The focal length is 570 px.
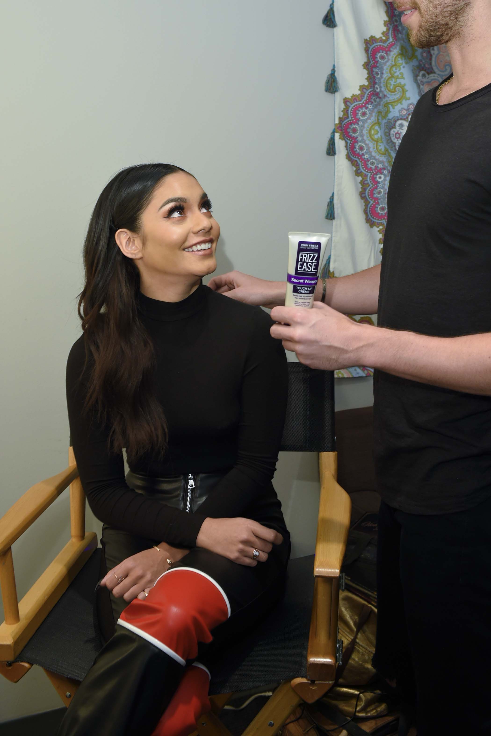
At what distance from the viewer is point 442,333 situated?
3.19 ft

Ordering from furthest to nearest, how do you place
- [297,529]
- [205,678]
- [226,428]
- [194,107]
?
1. [297,529]
2. [194,107]
3. [226,428]
4. [205,678]

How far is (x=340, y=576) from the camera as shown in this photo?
1254mm

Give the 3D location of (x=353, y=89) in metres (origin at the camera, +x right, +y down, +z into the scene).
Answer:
(0.33, -0.86, 1.76)

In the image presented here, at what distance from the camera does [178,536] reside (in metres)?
1.20

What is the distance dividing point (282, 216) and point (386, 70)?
535 mm

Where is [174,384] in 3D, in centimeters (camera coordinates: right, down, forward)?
(-16, 4, 129)

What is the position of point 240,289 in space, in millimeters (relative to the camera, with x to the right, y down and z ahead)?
(-12, -193, 1411)

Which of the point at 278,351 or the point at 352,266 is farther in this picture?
the point at 352,266

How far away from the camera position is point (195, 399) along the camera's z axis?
1.28 metres

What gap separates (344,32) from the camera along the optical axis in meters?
1.72

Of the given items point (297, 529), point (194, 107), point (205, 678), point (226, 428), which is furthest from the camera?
point (297, 529)

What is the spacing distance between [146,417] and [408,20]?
3.08 feet

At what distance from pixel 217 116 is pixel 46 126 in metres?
0.48

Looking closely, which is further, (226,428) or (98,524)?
(98,524)

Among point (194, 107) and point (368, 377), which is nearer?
point (194, 107)

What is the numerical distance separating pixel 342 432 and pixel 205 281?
69 centimetres

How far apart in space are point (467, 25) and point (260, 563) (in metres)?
1.06

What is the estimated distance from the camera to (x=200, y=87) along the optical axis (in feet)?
5.26

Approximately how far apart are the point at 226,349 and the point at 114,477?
1.31 ft

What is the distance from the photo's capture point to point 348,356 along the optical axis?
0.90m

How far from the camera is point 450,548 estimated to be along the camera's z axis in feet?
3.13

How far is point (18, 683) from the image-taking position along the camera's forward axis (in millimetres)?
1701
